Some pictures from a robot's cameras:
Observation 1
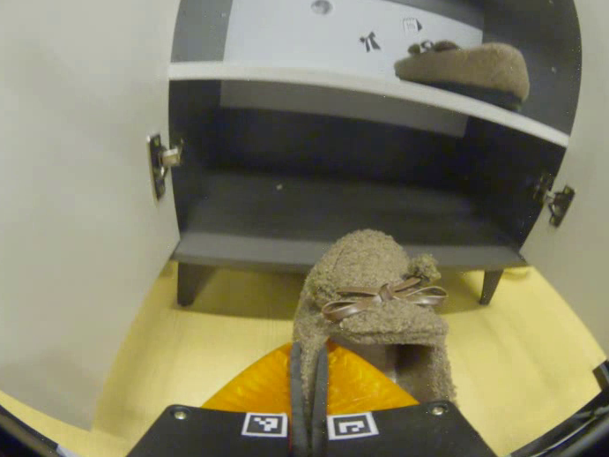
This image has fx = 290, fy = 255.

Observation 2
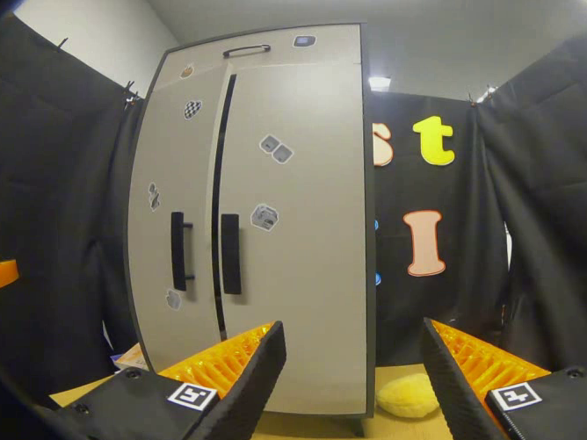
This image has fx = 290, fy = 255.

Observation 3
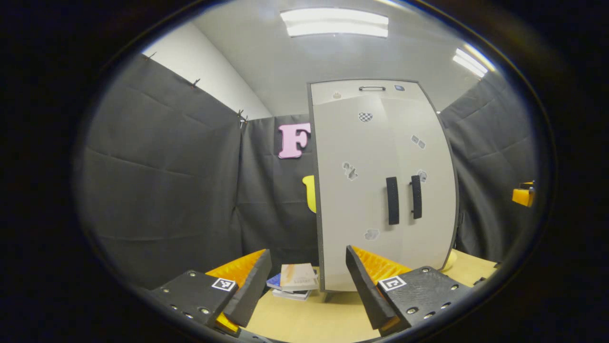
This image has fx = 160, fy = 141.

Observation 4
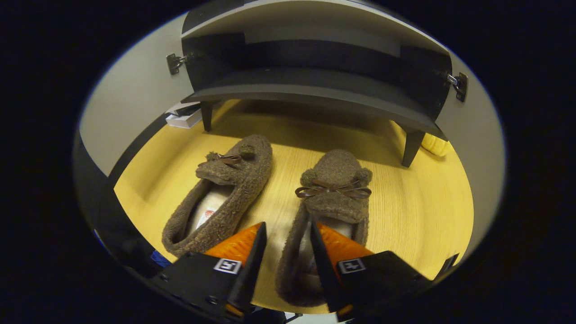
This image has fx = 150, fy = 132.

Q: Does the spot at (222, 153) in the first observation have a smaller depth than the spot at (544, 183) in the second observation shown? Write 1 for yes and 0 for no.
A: 1
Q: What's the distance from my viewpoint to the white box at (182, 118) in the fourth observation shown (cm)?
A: 31.8cm.
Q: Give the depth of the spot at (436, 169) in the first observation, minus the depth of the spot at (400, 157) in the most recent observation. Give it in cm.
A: 26.2cm.
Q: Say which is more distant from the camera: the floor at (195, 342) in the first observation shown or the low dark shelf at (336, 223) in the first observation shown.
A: The low dark shelf.
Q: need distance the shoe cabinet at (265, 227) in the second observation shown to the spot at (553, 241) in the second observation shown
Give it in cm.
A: 94.5cm.
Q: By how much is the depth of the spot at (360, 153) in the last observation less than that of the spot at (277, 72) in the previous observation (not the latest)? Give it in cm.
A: 184.7cm.
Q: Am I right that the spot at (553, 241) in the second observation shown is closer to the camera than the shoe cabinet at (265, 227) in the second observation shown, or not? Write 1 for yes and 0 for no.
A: 0
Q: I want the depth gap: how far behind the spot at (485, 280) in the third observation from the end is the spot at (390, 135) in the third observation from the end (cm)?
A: 22.2cm.
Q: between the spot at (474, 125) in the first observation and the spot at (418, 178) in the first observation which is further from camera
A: The spot at (418, 178) in the first observation.
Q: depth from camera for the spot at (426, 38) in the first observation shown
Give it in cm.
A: 37.3cm.
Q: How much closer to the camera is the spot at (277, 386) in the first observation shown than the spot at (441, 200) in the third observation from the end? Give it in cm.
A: 100.9cm.
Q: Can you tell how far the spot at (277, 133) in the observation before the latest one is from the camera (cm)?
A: 134.8cm.
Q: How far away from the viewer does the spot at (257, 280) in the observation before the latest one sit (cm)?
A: 8.7cm.
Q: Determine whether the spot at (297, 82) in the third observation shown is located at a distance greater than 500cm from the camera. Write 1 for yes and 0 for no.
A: 0
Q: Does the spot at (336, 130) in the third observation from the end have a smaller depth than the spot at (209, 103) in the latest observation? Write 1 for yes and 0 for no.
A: 0
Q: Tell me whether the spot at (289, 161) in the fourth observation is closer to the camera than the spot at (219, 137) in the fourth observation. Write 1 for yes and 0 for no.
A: 1
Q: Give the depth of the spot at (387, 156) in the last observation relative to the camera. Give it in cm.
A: 24.2cm.
